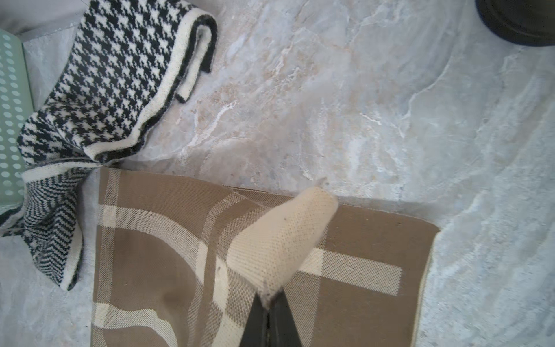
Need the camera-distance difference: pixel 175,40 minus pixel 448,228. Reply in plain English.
With pixel 448,228 set to zero depth, pixel 175,40 sits at 50 millimetres.

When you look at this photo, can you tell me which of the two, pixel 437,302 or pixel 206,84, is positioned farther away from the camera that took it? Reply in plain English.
Comparing pixel 437,302 with pixel 206,84, the object at greater depth is pixel 206,84.

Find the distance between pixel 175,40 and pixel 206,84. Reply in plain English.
The direct distance between pixel 175,40 and pixel 206,84 works out to 59 millimetres.

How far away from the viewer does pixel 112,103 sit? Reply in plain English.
The distance from the camera to pixel 112,103 is 320 millimetres.

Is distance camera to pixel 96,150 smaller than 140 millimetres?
no

